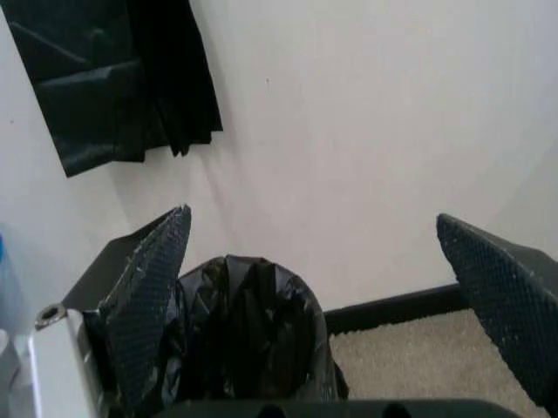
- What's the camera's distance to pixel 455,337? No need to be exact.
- ~0.57 m
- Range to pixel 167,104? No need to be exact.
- ~0.42 m
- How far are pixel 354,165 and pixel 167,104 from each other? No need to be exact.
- ~0.34 m
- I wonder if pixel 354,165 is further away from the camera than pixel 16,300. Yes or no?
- no
